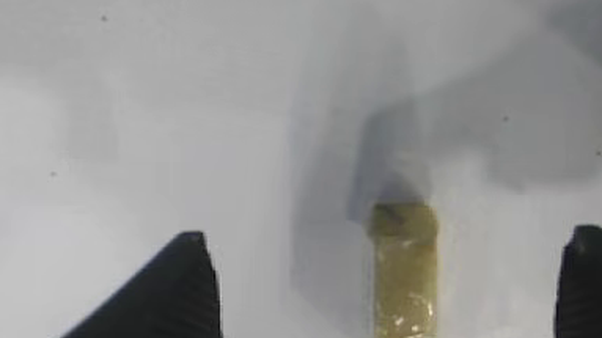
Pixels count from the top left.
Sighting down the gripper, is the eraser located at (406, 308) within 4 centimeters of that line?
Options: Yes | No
Yes
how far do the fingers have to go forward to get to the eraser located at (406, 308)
0.3 inches
